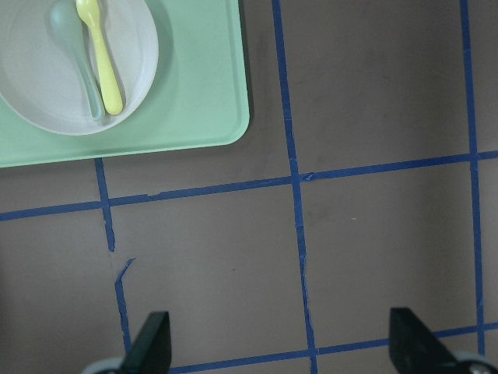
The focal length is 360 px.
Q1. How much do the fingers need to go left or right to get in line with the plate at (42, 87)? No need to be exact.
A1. left 27 centimeters

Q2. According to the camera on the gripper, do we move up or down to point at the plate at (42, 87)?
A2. up

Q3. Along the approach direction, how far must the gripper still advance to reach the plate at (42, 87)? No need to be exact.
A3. 29 centimeters

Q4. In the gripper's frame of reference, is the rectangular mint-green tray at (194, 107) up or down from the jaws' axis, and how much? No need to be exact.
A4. up 13 centimeters

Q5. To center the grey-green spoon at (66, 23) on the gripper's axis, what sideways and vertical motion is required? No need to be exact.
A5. left 23 centimeters, up 22 centimeters

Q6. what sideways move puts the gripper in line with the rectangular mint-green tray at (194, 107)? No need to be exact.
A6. left 8 centimeters

